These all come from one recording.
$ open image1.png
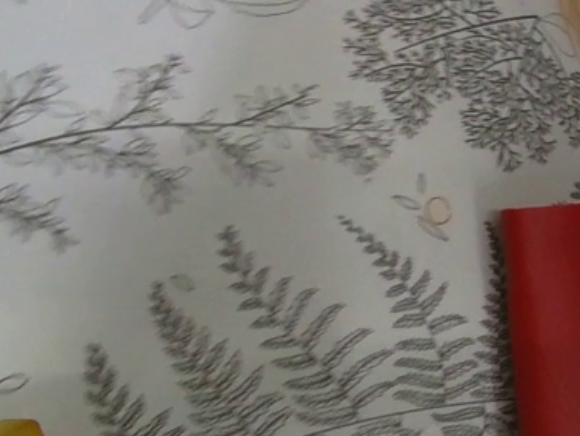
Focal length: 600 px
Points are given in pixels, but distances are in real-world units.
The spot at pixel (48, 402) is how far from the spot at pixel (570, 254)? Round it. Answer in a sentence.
Measured in 3D, the distance from the spot at pixel (570, 254) to the spot at pixel (48, 402) is 13 cm.
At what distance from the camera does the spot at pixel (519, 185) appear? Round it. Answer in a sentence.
The camera depth at the spot at pixel (519, 185) is 16 cm.
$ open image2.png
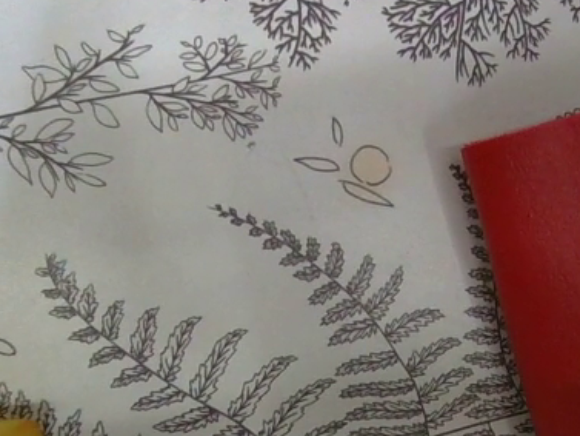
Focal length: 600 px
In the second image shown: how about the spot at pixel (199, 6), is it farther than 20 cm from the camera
no
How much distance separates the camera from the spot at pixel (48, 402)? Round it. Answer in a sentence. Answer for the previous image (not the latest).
The estimated depth of the spot at pixel (48, 402) from the camera is 12 cm.
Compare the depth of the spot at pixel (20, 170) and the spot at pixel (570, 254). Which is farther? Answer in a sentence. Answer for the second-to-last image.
Of the pair the spot at pixel (20, 170) and the spot at pixel (570, 254), the one farther out is the spot at pixel (570, 254).
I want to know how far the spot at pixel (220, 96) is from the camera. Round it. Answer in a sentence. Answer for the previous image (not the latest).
From the lens, the spot at pixel (220, 96) is about 14 cm away.
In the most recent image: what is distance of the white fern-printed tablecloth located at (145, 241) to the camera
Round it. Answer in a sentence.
The camera depth at the white fern-printed tablecloth located at (145, 241) is 10 cm.
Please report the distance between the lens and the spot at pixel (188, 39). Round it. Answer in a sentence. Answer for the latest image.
The camera is separated from the spot at pixel (188, 39) by 10 cm.
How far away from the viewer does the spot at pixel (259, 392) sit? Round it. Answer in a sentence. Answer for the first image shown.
The range from the camera to the spot at pixel (259, 392) is 14 cm.
